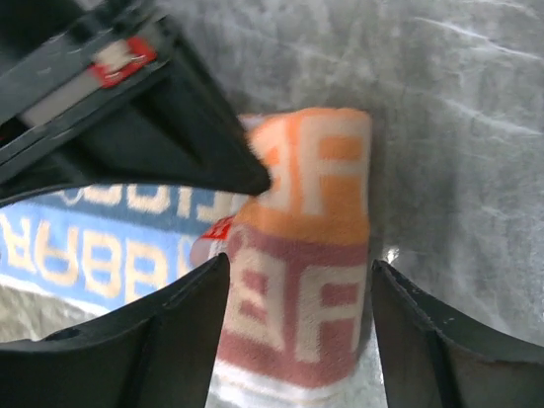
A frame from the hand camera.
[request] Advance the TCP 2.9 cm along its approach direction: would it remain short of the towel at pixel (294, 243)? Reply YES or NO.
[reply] NO
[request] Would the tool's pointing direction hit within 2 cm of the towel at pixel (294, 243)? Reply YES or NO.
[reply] YES
